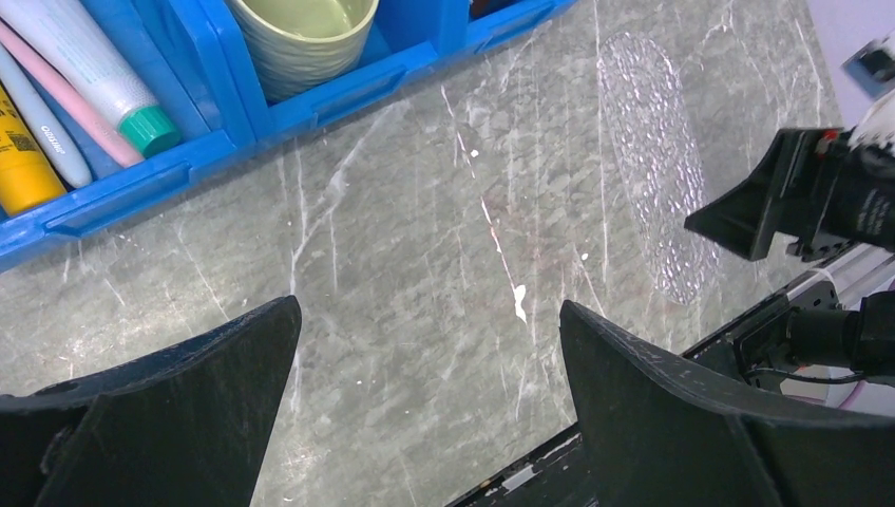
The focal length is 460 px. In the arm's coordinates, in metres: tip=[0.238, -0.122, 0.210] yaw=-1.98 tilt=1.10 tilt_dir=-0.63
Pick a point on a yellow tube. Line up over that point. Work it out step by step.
Yellow tube: at (29, 180)
Spot straight below the gripper: (327, 320)
Gap right in the image ≈ -0.169 m
Gap up in the image ≈ 0.070 m
Image right, in the arm's axes = (cos(yaw), sin(yaw)) = (cos(-1.98), sin(-1.98)) = (-0.398, -0.917)
Image up, in the arm's axes = (-sin(yaw), cos(yaw)) = (0.917, -0.398)
Move = gap right × image right + gap up × image up = -0.169 × (-0.398, -0.917) + 0.070 × (0.917, -0.398) = (0.131, 0.127) m
Goal = tip + move = (0.238, -0.122) + (0.131, 0.127) = (0.369, 0.005) m
Distance to move = √(0.131² + 0.127²) = 0.182 m
Already lined up (within 0.02 m)? 0.182 ≥ 0.02, so no
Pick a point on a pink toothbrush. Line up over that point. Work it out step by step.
Pink toothbrush: at (97, 127)
Spot straight below the gripper: (327, 320)
Gap right in the image ≈ -0.146 m
Gap up in the image ≈ 0.110 m
Image right, in the arm's axes = (cos(yaw), sin(yaw)) = (cos(-1.98), sin(-1.98)) = (-0.398, -0.917)
Image up, in the arm's axes = (-sin(yaw), cos(yaw)) = (0.917, -0.398)
Move = gap right × image right + gap up × image up = -0.146 × (-0.398, -0.917) + 0.110 × (0.917, -0.398) = (0.159, 0.090) m
Goal = tip + move = (0.238, -0.122) + (0.159, 0.090) = (0.397, -0.032) m
Distance to move = √(0.159² + 0.090²) = 0.183 m
Already lined up (within 0.02 m)? 0.183 ≥ 0.02, so no
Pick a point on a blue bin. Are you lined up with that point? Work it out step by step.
Blue bin: at (219, 97)
Spot straight below the gripper: (327, 320)
Gap right in the image ≈ -0.076 m
Gap up in the image ≈ 0.111 m
Image right, in the arm's axes = (cos(yaw), sin(yaw)) = (cos(-1.98), sin(-1.98)) = (-0.398, -0.917)
Image up, in the arm's axes = (-sin(yaw), cos(yaw)) = (0.917, -0.398)
Move = gap right × image right + gap up × image up = -0.076 × (-0.398, -0.917) + 0.111 × (0.917, -0.398) = (0.132, 0.026) m
Goal = tip + move = (0.238, -0.122) + (0.132, 0.026) = (0.370, -0.096) m
Distance to move = √(0.132² + 0.026²) = 0.135 m
Lined up (within 0.02 m)? 0.135 ≥ 0.02, so no
